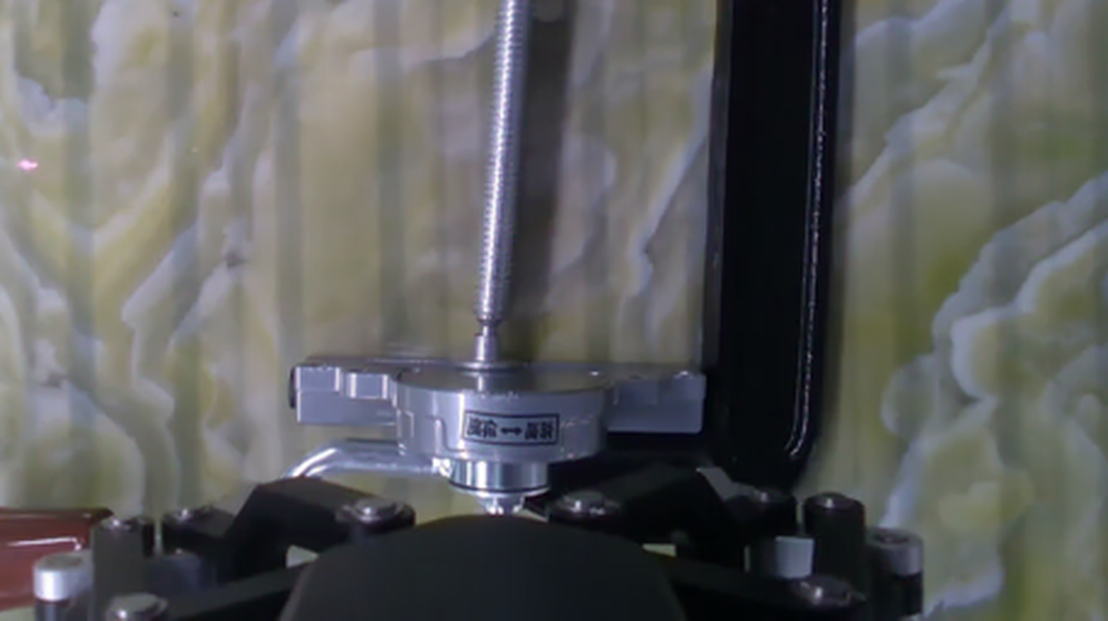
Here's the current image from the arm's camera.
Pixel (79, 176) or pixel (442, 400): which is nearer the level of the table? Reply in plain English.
Pixel (79, 176) is lower.
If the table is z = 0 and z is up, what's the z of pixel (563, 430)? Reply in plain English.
Its height is 85 millimetres.
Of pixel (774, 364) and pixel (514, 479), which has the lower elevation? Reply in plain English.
It's pixel (774, 364).
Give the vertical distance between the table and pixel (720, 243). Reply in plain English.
Its height is 15 millimetres.
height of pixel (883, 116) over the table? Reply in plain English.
It's 0 millimetres up.
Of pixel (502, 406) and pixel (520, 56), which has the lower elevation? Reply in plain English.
It's pixel (520, 56).
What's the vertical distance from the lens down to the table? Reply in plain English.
It's 424 millimetres up.
